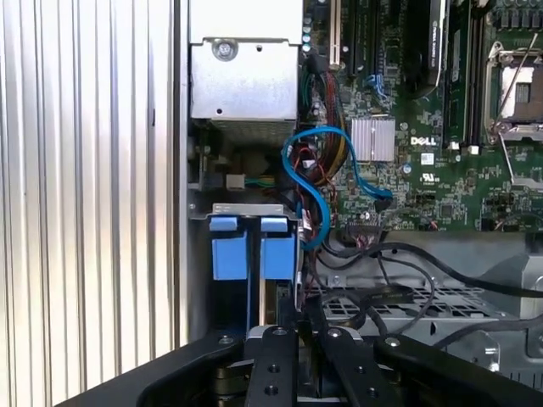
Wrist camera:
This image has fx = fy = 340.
range to the spot at [400, 27] - 33 centimeters
the spot at [512, 260] distance to camera - 29 centimeters
range to the spot at [123, 128] - 36 centimeters
straight-line distance the spot at [341, 348] to the spot at [125, 326] - 34 centimeters
front-most of the spot at [125, 326], the spot at [341, 348] - the spot at [341, 348]
depth to the spot at [19, 203] - 36 centimeters
